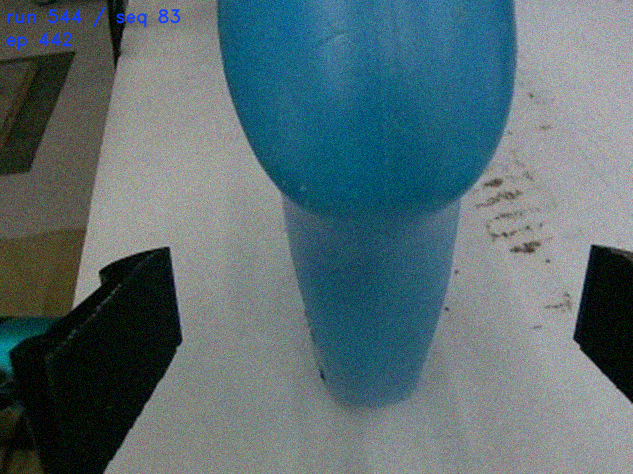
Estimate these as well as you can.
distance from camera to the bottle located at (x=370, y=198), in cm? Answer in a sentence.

The bottle located at (x=370, y=198) lies at roughly 6.5 cm from the camera.

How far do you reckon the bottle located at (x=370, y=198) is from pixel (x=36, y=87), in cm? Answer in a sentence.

The straight-line distance between the bottle located at (x=370, y=198) and pixel (x=36, y=87) is 187.3 cm.

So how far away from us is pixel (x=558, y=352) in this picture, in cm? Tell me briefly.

Pixel (x=558, y=352) appears at a camera distance of 18.8 cm.

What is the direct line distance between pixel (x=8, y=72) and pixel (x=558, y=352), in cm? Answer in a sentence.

The segment joining pixel (x=8, y=72) and pixel (x=558, y=352) has a length of 196.9 cm.

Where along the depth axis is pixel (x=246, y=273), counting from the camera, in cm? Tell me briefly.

Along the camera's viewing axis, pixel (x=246, y=273) is 22.9 cm out.

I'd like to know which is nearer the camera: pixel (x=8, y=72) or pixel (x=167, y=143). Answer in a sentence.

When pixel (x=8, y=72) and pixel (x=167, y=143) are compared by distance to the camera, the closer is pixel (x=167, y=143).

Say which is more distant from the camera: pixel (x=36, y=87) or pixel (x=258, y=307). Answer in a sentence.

Seen from the camera, of pixel (x=36, y=87) and pixel (x=258, y=307) the further one is pixel (x=36, y=87).

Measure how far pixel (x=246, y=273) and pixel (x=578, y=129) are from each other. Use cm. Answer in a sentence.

In the real scene, pixel (x=246, y=273) and pixel (x=578, y=129) are separated by 22.2 cm, point to point.

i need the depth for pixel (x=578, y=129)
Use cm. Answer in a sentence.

Relative to the camera, pixel (x=578, y=129) sits at a depth of 26.3 cm.

